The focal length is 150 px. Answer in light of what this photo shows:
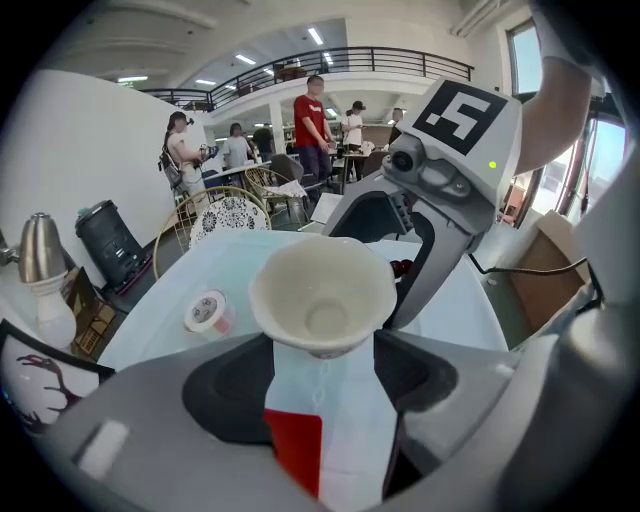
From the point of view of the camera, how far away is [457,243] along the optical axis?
0.261 feet

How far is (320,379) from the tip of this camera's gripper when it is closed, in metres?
0.07

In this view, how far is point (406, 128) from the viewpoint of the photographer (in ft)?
0.29

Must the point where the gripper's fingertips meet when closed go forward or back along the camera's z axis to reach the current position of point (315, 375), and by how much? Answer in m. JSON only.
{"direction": "forward", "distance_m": 0.021}

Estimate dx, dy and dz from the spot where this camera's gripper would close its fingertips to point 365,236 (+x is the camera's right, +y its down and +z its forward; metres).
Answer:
(0.043, -0.077, 0.061)

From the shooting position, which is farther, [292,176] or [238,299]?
[292,176]

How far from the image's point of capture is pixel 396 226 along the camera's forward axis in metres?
0.17

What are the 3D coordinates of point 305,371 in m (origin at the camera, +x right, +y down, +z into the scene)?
(-0.017, 0.118, 0.134)

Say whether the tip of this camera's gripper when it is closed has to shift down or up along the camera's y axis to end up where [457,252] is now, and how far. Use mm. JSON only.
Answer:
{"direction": "up", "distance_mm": 56}

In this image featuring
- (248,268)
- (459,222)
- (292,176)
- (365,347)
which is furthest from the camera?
(292,176)

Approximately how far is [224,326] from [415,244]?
1.157 feet

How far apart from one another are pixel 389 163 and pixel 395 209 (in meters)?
0.05

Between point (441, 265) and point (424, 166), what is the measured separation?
0.07 metres

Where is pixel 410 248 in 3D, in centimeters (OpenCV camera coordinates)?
(17.4, -1.7, 27.1)

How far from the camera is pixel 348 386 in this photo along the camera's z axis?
12.0 centimetres

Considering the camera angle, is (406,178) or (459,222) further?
(406,178)

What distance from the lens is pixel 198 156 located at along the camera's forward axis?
114.8cm

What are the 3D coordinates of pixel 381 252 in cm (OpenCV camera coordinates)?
(11.0, -0.9, 26.7)

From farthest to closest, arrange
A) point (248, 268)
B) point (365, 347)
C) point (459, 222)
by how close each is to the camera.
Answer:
point (248, 268), point (365, 347), point (459, 222)

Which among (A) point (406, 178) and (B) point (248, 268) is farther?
(B) point (248, 268)

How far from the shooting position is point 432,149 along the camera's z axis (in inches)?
3.11

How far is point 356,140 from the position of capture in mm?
2400

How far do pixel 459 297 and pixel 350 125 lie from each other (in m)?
3.27

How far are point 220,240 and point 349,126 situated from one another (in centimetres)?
317.3

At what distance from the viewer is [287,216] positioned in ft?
6.83

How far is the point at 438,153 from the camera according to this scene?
7.7 cm

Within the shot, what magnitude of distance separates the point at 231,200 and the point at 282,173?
1094 millimetres
